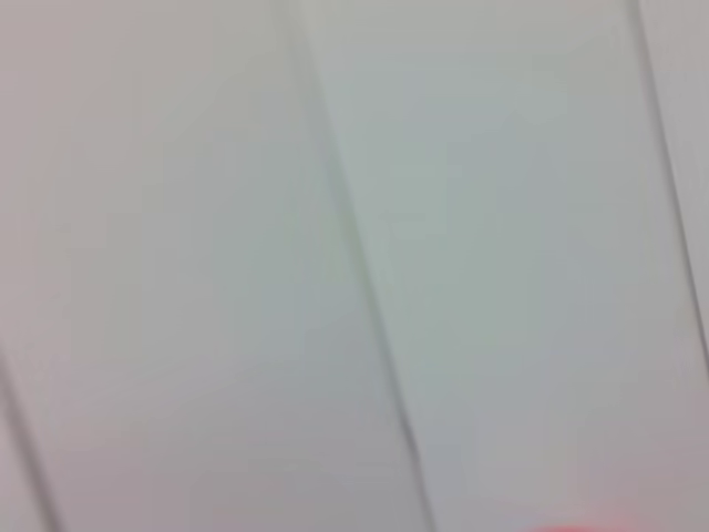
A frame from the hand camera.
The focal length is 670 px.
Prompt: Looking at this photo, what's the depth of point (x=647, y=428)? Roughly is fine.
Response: I'd estimate 44 centimetres.

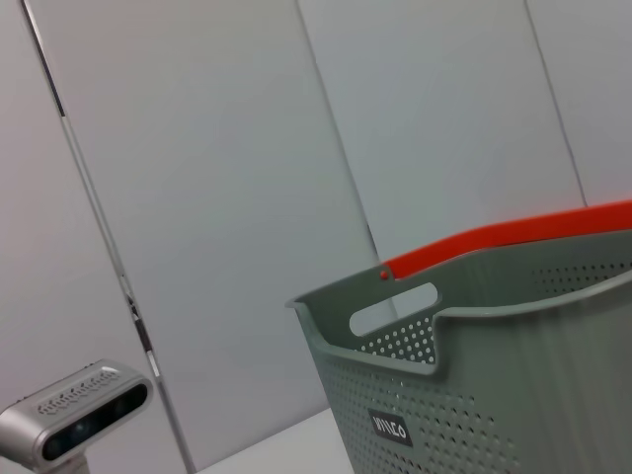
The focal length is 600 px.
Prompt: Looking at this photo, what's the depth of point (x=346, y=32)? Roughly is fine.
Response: I'd estimate 82 centimetres.

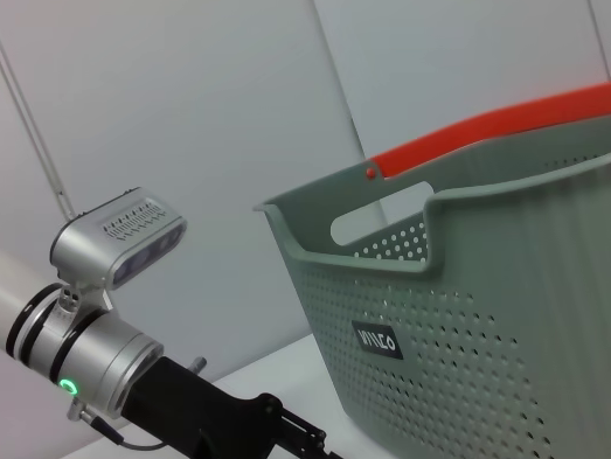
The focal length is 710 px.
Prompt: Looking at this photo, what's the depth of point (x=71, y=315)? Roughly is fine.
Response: I'd estimate 48 centimetres.

